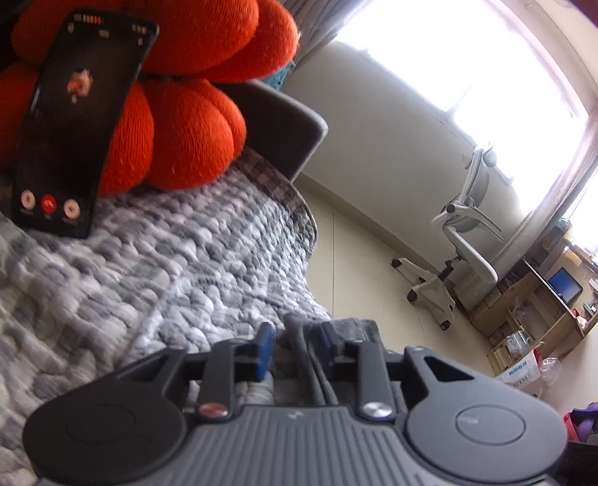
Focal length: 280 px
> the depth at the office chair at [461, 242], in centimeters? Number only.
139
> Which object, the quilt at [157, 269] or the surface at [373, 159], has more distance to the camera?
surface at [373, 159]
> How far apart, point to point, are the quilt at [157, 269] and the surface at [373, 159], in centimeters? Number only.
189
